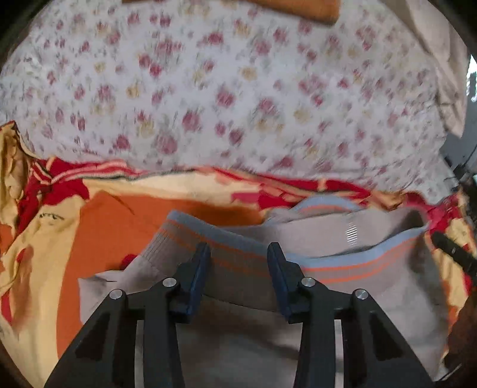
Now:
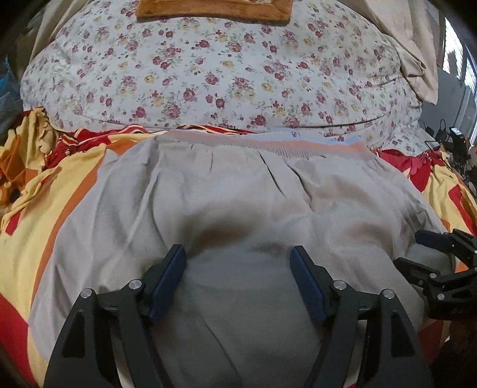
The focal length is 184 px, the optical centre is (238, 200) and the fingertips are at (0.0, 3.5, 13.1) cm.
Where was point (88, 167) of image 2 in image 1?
[64, 246]
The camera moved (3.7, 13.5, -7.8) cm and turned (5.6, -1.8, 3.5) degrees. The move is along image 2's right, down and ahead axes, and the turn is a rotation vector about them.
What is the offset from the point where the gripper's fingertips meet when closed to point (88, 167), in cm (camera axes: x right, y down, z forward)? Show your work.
Match in image 1: (64, 246)
Lens distortion: too large to triangulate
Depth by eye ≈ 21.0 cm
Right of the camera ≈ -23.2 cm
Down from the camera ≈ -5.0 cm
From the fingertips = (right, down, depth) - fingertips = (-23.2, -5.0, 21.0) - (0.0, 3.5, 13.1) = (-23.2, -8.5, 7.9) cm
Would closing now pinch that exact spot? no
